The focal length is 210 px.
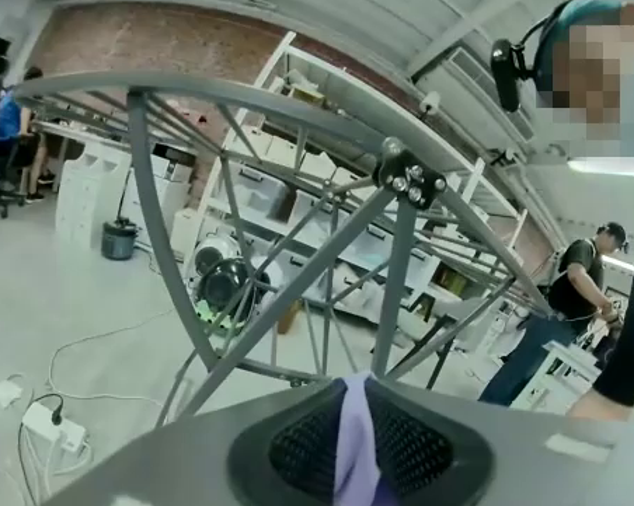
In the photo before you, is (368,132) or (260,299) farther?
(260,299)

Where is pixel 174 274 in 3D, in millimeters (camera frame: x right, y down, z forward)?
(-175, 22, 241)

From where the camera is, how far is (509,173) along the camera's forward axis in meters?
2.123

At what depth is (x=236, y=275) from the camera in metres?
1.136

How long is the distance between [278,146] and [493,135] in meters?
2.411

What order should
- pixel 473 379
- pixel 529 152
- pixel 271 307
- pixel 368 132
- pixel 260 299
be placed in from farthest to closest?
pixel 529 152
pixel 473 379
pixel 260 299
pixel 271 307
pixel 368 132

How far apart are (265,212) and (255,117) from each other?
1.114 meters

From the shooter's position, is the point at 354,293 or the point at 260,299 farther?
the point at 354,293

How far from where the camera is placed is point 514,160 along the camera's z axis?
1921 millimetres

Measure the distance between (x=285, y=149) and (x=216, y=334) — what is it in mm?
1285

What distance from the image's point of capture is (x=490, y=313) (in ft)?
7.261

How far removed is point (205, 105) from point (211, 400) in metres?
2.479

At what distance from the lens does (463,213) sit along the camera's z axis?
9.78 inches

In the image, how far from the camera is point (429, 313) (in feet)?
4.526

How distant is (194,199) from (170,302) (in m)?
1.276

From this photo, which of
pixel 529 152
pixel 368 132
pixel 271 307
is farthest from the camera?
pixel 529 152

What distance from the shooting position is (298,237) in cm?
165.9

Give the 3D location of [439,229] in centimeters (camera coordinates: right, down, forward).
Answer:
(129.7, -28.0, 202.6)

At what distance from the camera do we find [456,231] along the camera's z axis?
1.799 metres

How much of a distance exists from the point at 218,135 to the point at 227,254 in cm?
139.4

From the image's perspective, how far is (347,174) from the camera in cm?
153.4

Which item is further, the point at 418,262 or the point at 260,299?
the point at 418,262

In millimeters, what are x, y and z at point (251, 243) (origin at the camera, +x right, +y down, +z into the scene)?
(-477, -75, 1551)
